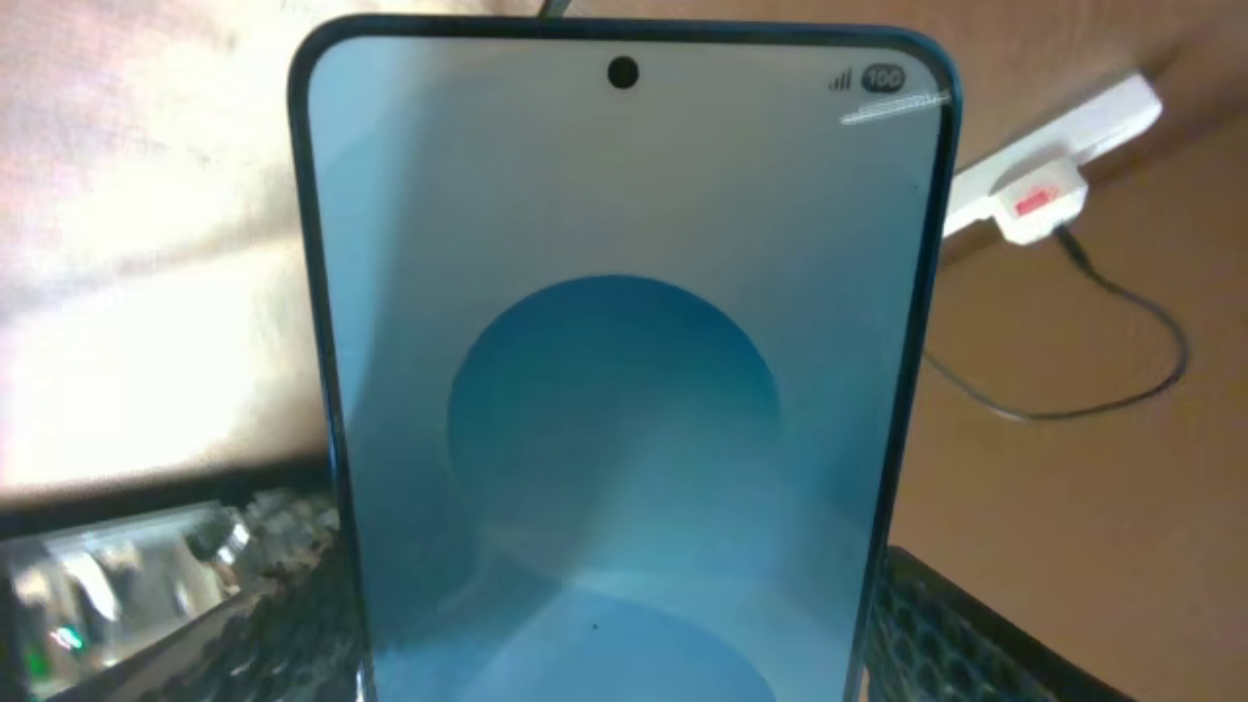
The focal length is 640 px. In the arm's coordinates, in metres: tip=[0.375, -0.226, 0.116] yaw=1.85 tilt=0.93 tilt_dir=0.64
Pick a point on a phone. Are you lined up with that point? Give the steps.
Phone: at (621, 203)
Going straight down, the gripper lands at: (618, 576)
Error right in the picture ≈ 0.018 m
Error up in the picture ≈ 0.034 m
Picture right, in the arm's axes = (cos(yaw), sin(yaw)) = (cos(1.85), sin(1.85)) = (-0.276, 0.961)
Picture up, in the arm's axes = (-sin(yaw), cos(yaw)) = (-0.961, -0.276)
Move = error right · picture right + error up · picture up = 0.018 · (-0.276, 0.961) + 0.034 · (-0.961, -0.276) = (-0.038, 0.008) m
Target = tip + move = (0.375, -0.226) + (-0.038, 0.008) = (0.337, -0.218) m
Distance to move = √((-0.038)² + 0.008²) = 0.039 m
Lined up (within 0.02 m)? 0.039 ≥ 0.02, so no
